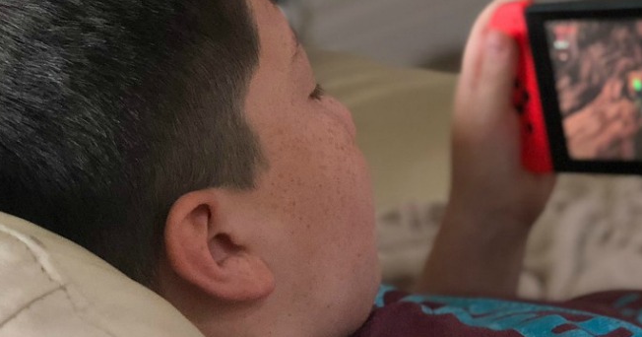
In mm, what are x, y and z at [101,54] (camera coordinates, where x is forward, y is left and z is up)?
(511, 100, 52)

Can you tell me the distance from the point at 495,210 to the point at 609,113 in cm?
14

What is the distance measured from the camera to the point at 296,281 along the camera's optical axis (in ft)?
1.96

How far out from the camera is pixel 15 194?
0.53m

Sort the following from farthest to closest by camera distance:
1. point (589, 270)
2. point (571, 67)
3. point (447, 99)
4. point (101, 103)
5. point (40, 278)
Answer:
point (447, 99), point (589, 270), point (571, 67), point (101, 103), point (40, 278)

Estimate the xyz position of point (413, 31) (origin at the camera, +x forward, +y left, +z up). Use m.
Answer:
(2.88, -0.24, 0.36)

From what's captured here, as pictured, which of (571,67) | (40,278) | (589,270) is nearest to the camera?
(40,278)

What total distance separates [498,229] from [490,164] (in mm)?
61

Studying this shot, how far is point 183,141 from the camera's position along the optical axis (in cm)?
54

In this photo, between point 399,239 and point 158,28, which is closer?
point 158,28

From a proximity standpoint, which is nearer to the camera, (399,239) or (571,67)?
(571,67)

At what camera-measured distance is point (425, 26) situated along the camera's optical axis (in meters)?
2.89

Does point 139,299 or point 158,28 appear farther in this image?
point 158,28

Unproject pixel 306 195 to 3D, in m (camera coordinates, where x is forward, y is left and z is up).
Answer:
(0.60, 0.01, -0.01)

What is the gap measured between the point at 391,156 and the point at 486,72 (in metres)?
0.31

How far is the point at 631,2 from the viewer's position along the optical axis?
0.74m

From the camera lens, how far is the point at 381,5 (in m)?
2.84

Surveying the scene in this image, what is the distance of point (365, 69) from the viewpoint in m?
1.38

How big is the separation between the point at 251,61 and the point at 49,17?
0.35 ft

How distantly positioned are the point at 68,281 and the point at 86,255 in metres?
0.03

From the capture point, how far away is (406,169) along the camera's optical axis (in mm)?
1131

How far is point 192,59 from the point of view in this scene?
0.54 meters

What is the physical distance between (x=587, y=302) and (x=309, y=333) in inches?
12.3
